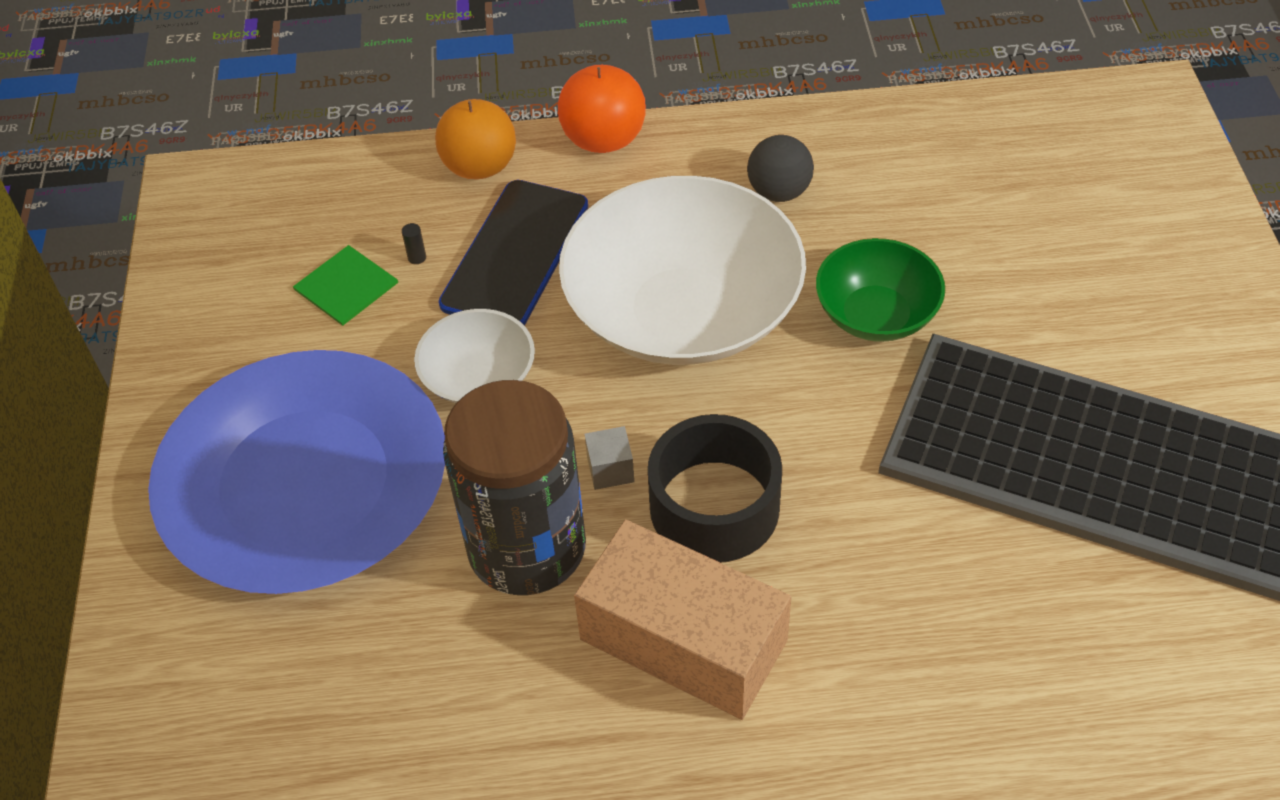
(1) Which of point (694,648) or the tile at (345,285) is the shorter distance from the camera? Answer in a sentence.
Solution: When point (694,648) and the tile at (345,285) are compared by distance to the camera, the closer is point (694,648).
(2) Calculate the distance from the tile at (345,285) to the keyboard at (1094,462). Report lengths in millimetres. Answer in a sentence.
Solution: Going straight from the tile at (345,285) to the keyboard at (1094,462) covers 582 mm.
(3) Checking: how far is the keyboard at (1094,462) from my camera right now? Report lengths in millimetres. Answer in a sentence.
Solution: The range from the camera to the keyboard at (1094,462) is 1033 mm.
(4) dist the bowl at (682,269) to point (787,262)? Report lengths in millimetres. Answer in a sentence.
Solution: The direct distance between the bowl at (682,269) and point (787,262) works out to 89 mm.
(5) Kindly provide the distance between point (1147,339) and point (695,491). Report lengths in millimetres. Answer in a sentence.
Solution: The segment joining point (1147,339) and point (695,491) has a length of 366 mm.
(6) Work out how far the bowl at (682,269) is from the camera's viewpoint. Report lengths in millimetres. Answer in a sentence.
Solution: The range from the camera to the bowl at (682,269) is 1174 mm.
